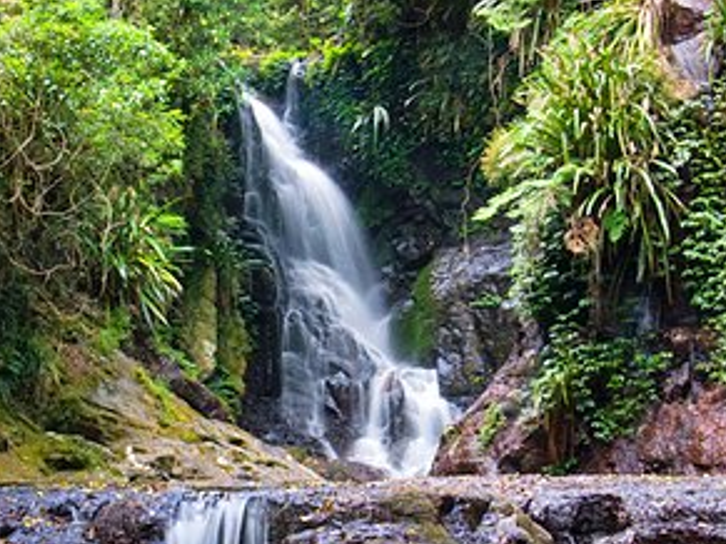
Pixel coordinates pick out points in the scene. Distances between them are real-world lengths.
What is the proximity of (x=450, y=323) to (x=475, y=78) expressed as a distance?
14.7ft

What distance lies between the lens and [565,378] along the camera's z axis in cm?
1385

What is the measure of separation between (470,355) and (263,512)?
1077cm

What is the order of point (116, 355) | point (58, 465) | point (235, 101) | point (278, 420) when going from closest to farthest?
point (58, 465), point (116, 355), point (278, 420), point (235, 101)

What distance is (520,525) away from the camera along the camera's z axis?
851 cm

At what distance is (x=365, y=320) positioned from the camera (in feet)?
67.1

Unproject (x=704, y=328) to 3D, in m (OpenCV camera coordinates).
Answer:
(3.90, 0.68, 13.77)

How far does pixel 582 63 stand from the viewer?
14547 millimetres

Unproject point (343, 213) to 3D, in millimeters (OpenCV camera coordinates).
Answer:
(-424, -1098, 22094)

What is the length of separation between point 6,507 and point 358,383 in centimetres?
1020

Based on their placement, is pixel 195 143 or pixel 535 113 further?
pixel 195 143

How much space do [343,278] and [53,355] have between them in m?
7.52

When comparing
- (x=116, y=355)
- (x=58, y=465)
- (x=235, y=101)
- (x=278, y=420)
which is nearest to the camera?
(x=58, y=465)

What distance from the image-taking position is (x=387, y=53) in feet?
73.4

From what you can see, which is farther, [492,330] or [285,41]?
[285,41]

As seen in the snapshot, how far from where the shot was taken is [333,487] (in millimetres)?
9232

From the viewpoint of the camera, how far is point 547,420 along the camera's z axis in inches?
548

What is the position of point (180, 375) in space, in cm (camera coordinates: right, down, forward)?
(-276, 156, 1693)

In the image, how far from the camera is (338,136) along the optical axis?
75.4ft

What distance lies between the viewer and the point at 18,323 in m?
14.2

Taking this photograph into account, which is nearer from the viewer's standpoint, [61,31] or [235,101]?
[61,31]

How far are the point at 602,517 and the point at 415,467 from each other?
28.2ft

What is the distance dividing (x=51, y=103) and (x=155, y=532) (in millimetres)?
7092
